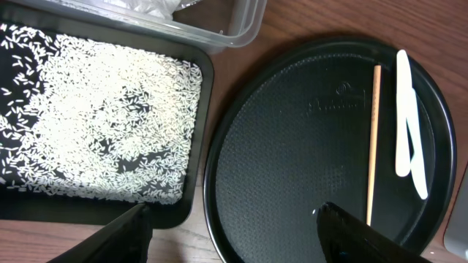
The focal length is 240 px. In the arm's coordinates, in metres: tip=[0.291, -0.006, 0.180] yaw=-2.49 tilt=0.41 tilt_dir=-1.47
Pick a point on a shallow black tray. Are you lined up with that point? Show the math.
Shallow black tray: pixel (26, 205)
Where the gripper would land: (200, 143)
Gap right in the image ≈ -0.175 m
Gap up in the image ≈ -0.058 m
Image right, in the arm's axes = (cos(yaw), sin(yaw)) = (cos(-2.49), sin(-2.49)) = (-0.795, -0.606)
Image up, in the arm's axes = (-sin(yaw), cos(yaw)) = (0.606, -0.795)
Move = gap right * image right + gap up * image up = -0.175 * (-0.795, -0.606) + (-0.058) * (0.606, -0.795) = (0.104, 0.152) m
Goal = tip + move = (0.291, -0.006) + (0.104, 0.152) = (0.395, 0.146) m
Distance to move = sqrt(0.104^2 + 0.152^2) = 0.184 m
Lined up (within 0.02 m)? 0.184 >= 0.02, so no
